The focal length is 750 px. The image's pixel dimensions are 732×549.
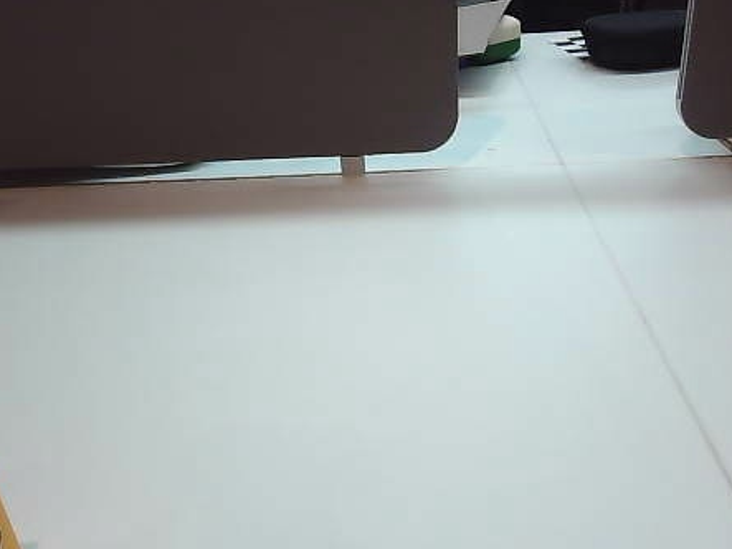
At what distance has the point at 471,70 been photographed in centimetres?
114.9

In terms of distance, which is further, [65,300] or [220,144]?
[220,144]

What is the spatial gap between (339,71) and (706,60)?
32.5 cm

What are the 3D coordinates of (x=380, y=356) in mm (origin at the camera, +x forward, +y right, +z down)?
(439, 9, 48)

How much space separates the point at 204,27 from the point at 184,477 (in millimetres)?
448

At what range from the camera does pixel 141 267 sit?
57.7 centimetres

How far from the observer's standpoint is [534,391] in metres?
0.395

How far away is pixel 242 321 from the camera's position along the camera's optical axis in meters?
0.489

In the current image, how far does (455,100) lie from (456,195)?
0.305 feet

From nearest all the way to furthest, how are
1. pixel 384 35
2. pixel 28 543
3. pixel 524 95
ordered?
pixel 28 543, pixel 384 35, pixel 524 95

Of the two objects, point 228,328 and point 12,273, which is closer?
point 228,328

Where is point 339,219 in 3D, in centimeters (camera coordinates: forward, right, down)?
(63.7, -2.2, -4.7)

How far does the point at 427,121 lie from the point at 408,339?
1.013ft

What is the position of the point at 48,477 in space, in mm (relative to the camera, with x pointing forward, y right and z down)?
(363, -152, 97)

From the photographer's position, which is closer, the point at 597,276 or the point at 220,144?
the point at 597,276

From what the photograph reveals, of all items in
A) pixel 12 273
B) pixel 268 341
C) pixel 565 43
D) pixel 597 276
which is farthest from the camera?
pixel 565 43

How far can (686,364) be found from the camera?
407 mm

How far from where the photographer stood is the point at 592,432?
0.361 metres

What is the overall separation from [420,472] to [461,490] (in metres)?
0.022

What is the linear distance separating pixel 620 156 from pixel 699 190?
113mm

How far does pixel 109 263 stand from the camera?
58.7cm

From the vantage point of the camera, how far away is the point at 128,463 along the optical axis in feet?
1.205

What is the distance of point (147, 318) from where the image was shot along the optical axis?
501 mm
